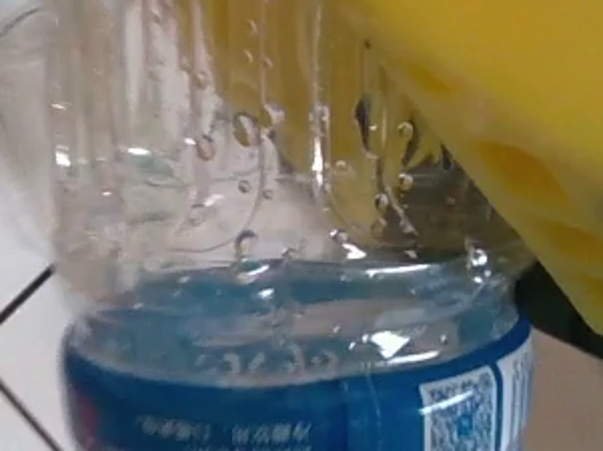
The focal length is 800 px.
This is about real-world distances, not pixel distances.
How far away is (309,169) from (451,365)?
0.087ft

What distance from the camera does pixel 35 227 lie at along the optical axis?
1.133ft

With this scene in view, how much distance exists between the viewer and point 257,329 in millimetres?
82

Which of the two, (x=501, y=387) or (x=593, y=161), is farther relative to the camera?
(x=501, y=387)

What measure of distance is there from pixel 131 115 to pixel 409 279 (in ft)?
0.117

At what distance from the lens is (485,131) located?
79mm

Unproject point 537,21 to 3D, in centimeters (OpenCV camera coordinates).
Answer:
(2.0, -1.8, 7.4)

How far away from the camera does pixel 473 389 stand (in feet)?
0.297

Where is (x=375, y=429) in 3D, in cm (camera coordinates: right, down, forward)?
(0.7, 2.1, 8.1)

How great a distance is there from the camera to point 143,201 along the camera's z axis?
0.086m

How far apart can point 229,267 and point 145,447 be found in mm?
22

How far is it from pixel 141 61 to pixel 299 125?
1.9 centimetres

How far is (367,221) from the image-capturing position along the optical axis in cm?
8.9

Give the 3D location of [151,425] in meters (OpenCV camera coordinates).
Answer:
(-0.016, 0.022, 0.083)

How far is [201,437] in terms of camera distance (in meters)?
0.081

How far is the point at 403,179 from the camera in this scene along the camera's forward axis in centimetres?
8.9

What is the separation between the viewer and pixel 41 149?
372mm
